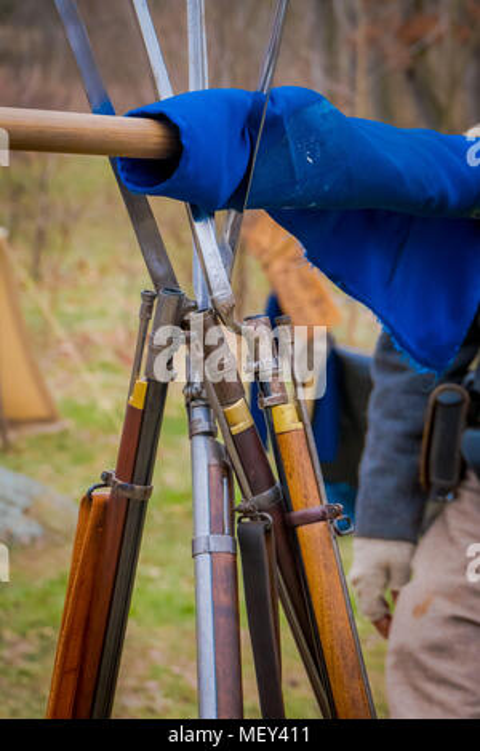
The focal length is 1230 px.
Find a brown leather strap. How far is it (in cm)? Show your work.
Location: (263, 611)
Opposite edges: (255, 520), (272, 718)
Span in the image = sqrt((272 - 255)^2 + (718 - 520)^2) = 199 px
Real span: about 16.1 cm
Depth = focal length * real span / span in the image = 1230 * 16.1 / 199 = 99.5 cm
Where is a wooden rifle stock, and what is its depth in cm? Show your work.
Location: (90, 588)
Opposite edges: (64, 716), (128, 403)
Span in the image = sqrt((128 - 64)^2 + (716 - 403)^2) = 319 px
Real span: about 28.6 cm
Depth = focal length * real span / span in the image = 1230 * 28.6 / 319 = 110.3 cm
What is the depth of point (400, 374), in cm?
160.5
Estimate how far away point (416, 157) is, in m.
1.126
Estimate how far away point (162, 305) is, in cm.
106.4
